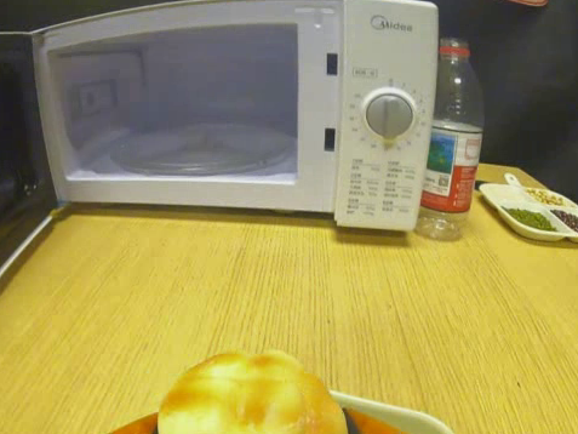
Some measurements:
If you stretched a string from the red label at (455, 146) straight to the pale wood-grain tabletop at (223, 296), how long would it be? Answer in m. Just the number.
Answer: 0.259
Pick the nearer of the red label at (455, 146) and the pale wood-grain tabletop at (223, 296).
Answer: pale wood-grain tabletop
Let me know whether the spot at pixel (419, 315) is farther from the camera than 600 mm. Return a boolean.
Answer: false
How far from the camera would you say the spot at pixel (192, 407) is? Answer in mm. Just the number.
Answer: 109
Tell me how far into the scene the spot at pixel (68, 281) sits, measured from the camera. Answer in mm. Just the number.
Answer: 288
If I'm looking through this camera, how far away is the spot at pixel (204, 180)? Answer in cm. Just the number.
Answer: 37.8
